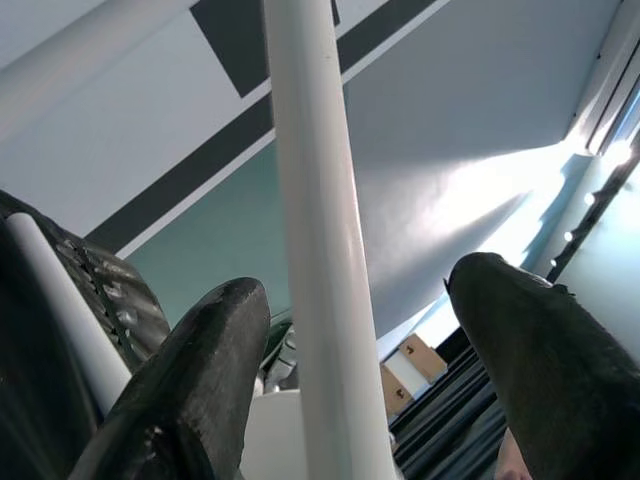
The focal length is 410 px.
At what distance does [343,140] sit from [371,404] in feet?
0.224

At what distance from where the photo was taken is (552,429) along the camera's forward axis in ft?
0.210

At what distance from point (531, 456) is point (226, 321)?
0.197 ft

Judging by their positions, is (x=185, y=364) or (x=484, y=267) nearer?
(x=185, y=364)

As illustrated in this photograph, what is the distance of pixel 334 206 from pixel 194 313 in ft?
0.138

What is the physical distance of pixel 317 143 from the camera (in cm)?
11.0

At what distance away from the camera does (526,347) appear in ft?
0.234

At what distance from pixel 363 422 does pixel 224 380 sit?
3.5cm

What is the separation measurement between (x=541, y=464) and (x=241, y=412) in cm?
5.7

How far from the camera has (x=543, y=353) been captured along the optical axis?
0.067 meters

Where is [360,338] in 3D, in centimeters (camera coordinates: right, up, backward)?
(0.8, -2.2, -9.2)

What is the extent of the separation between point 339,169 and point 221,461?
72 millimetres

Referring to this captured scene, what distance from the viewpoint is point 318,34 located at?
11.9 centimetres

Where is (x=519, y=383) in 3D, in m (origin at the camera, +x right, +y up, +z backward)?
(0.035, -0.026, -0.073)

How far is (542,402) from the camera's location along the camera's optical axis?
0.217 feet

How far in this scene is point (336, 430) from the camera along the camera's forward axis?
86 mm

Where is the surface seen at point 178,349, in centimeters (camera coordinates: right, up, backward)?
(-2.4, -1.8, -6.7)

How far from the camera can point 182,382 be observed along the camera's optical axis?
0.199ft

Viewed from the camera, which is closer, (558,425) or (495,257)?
(558,425)

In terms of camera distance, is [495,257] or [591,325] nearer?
[591,325]

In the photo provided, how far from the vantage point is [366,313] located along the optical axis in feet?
0.311
